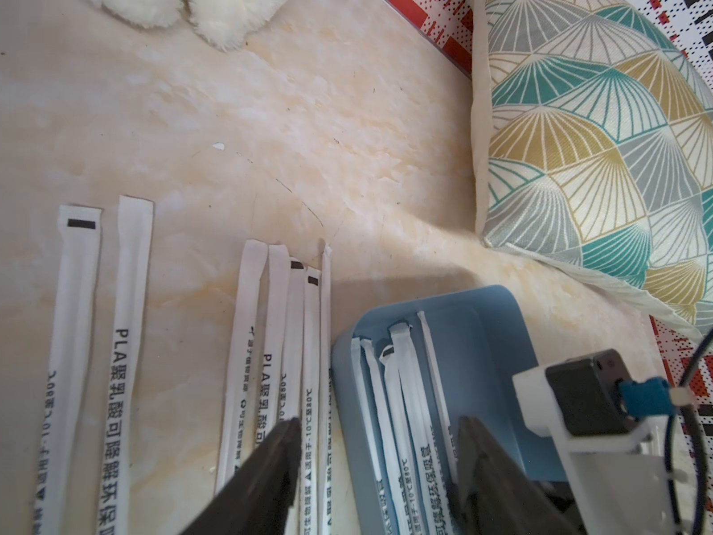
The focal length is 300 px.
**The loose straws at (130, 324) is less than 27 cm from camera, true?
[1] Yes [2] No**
1

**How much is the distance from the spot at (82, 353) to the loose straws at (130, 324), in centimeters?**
2.0 cm

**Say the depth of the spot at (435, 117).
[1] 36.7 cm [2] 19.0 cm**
1

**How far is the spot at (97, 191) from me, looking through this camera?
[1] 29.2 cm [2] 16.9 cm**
2

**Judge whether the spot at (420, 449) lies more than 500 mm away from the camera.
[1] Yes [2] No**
2

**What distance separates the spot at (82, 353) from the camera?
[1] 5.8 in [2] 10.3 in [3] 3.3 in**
1

